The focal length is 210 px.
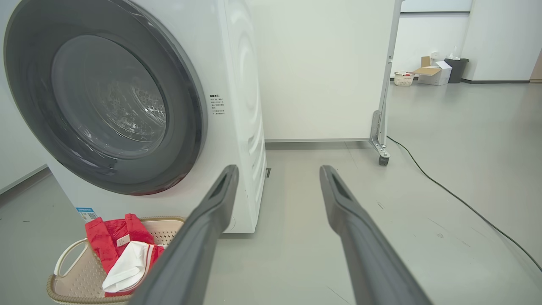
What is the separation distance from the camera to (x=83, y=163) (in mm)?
535

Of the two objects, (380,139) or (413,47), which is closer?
(380,139)

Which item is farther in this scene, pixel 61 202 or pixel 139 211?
pixel 61 202

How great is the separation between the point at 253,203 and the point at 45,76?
62.4 cm

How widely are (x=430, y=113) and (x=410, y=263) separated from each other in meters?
1.699

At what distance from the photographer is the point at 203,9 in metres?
0.385

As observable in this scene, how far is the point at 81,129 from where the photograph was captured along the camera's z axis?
0.543 metres

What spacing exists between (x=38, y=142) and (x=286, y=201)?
2.636 feet

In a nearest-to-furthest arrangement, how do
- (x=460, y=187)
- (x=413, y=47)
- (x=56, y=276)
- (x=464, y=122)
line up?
(x=56, y=276) → (x=460, y=187) → (x=464, y=122) → (x=413, y=47)

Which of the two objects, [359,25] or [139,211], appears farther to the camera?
[359,25]

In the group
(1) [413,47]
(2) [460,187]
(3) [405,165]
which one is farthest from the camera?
(1) [413,47]

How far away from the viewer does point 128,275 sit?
0.491 m

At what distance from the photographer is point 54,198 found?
43.21 inches

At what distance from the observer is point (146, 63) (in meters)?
0.427

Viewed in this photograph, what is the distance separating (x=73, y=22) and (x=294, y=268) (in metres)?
0.775

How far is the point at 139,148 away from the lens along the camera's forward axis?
0.589m

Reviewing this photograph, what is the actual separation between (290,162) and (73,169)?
92.5 cm

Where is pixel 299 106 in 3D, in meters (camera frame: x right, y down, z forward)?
(0.162, -0.345, 1.137)

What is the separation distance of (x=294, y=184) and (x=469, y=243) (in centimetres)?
66.0

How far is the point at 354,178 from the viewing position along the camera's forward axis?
998mm

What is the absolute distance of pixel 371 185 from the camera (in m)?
0.935

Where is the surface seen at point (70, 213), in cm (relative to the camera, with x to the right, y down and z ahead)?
(-95.0, 21.0, 95.6)

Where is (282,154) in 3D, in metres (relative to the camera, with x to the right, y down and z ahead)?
(0.078, -0.094, 1.305)
